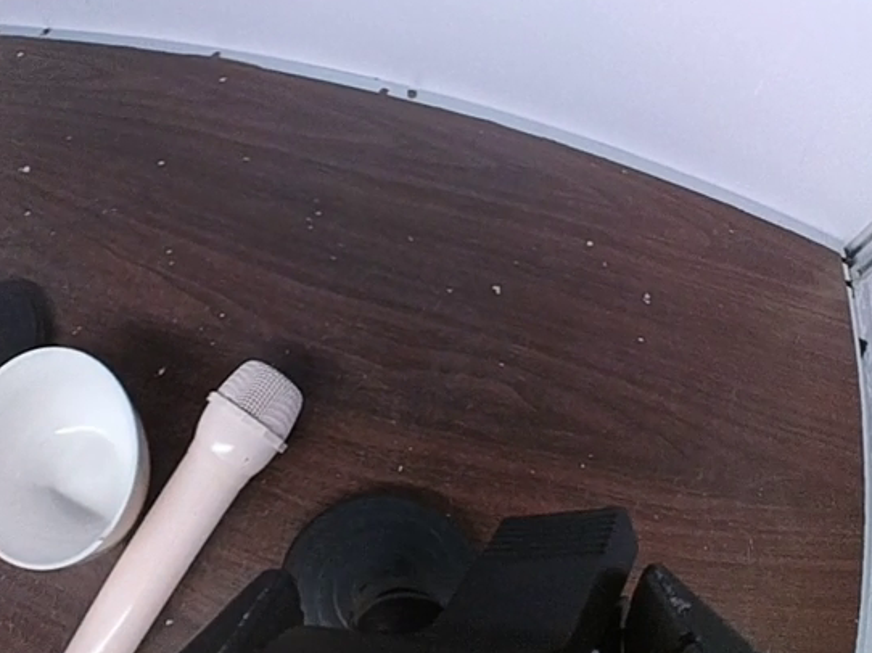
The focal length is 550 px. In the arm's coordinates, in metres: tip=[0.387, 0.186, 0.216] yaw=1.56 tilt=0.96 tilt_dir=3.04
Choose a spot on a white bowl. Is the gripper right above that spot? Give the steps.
White bowl: pixel (50, 454)
Spot straight below the gripper: (460, 599)
Error right in the picture: about -0.216 m
Error up in the picture: about 0.055 m
Picture right, in the arm's axes = (cos(yaw), sin(yaw)) = (cos(1.56), sin(1.56)) = (0.011, 1.000)
Picture up, in the arm's axes = (-sin(yaw), cos(yaw)) = (-1.000, 0.011)
Move = error right * picture right + error up * picture up = -0.216 * (0.011, 1.000) + 0.055 * (-1.000, 0.011) = (-0.057, -0.215) m
Goal = tip + move = (0.387, 0.186) + (-0.057, -0.215) = (0.330, -0.029) m
Length of the move = sqrt((-0.057)^2 + (-0.215)^2) = 0.222 m
Lined up (within 0.02 m)? 0.222 >= 0.02, so no
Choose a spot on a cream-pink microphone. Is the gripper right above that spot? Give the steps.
Cream-pink microphone: pixel (246, 422)
Spot straight below the gripper: (460, 599)
Error right in the picture: about -0.088 m
Error up in the picture: about 0.081 m
Picture right, in the arm's axes = (cos(yaw), sin(yaw)) = (cos(1.56), sin(1.56)) = (0.011, 1.000)
Picture up, in the arm's axes = (-sin(yaw), cos(yaw)) = (-1.000, 0.011)
Move = error right * picture right + error up * picture up = -0.088 * (0.011, 1.000) + 0.081 * (-1.000, 0.011) = (-0.082, -0.087) m
Goal = tip + move = (0.387, 0.186) + (-0.082, -0.087) = (0.305, 0.099) m
Length of the move = sqrt((-0.082)^2 + (-0.087)^2) = 0.120 m
Lined up (within 0.02 m)? 0.120 >= 0.02, so no
